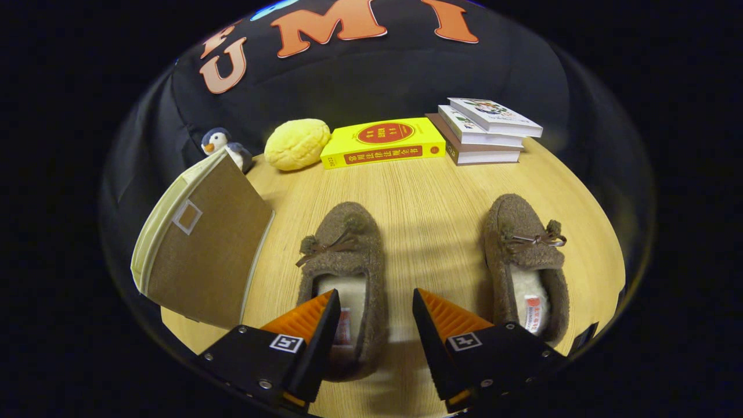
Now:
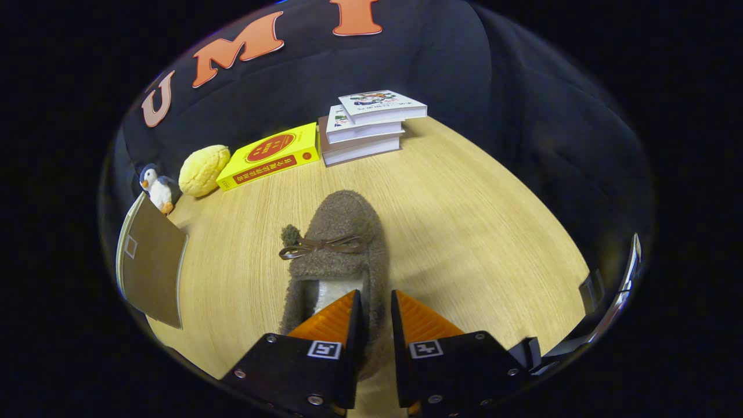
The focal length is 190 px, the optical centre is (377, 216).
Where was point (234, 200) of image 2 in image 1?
[346, 181]
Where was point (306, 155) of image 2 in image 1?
[434, 149]
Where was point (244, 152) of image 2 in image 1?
[350, 133]
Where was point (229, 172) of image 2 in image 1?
[340, 149]
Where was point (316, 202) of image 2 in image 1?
[460, 199]
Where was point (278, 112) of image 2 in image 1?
[382, 100]
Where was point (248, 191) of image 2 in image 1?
[365, 174]
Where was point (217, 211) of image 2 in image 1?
[321, 190]
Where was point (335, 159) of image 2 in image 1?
[466, 160]
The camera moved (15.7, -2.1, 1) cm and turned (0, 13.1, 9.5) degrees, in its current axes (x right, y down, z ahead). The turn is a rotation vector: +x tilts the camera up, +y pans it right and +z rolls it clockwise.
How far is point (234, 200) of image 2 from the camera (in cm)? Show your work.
Match in image 1: (346, 181)
Lens distortion: too large to triangulate
Estimated depth ≈ 32.7 cm
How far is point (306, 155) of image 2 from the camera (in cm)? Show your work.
Match in image 1: (434, 149)
Lens distortion: too large to triangulate
Estimated depth ≈ 36.6 cm
